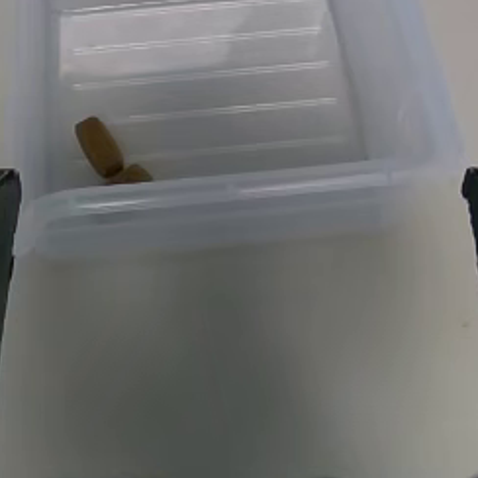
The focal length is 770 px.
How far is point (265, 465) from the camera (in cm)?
18.1
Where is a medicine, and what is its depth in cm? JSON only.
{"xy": [98, 143], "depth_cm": 21.6}
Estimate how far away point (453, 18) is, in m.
0.244
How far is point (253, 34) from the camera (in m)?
0.246
